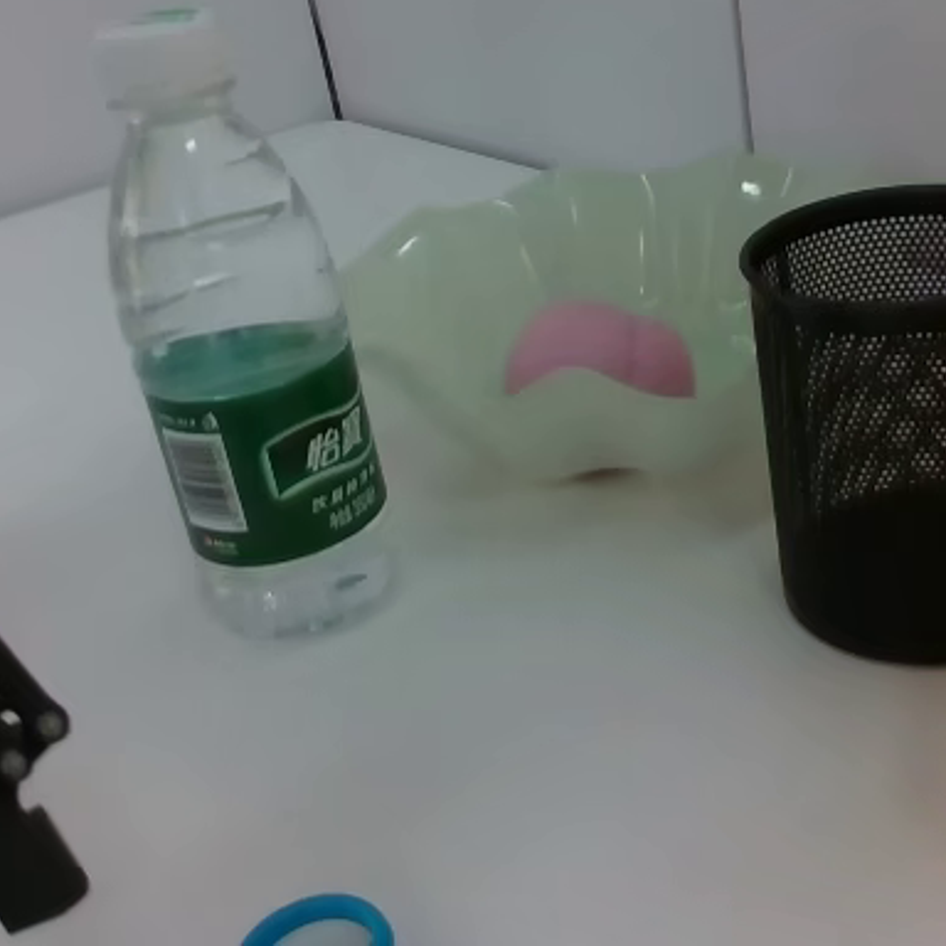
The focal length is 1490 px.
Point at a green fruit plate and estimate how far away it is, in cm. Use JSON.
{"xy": [454, 282], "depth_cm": 58.8}
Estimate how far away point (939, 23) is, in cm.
58.1
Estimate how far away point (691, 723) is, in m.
0.379
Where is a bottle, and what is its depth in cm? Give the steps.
Position in the image: (254, 402)
Endpoints: (152, 21), (318, 629)
Span in pixels = √((318 - 152)² + (629 - 21)²) = 630 px
Actual span ≈ 17.7 cm
Depth = focal length × actual span / span in pixels = 1490 × 17.7 / 630 = 41.9 cm
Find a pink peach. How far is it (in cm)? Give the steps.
Position in the image: (599, 355)
Endpoints: (514, 346), (686, 351)
Span in pixels = √((686 - 514)² + (351 - 346)²) = 172 px
Actual span ≈ 5.7 cm
Depth = focal length × actual span / span in pixels = 1490 × 5.7 / 172 = 49.4 cm
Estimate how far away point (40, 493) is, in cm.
54.8
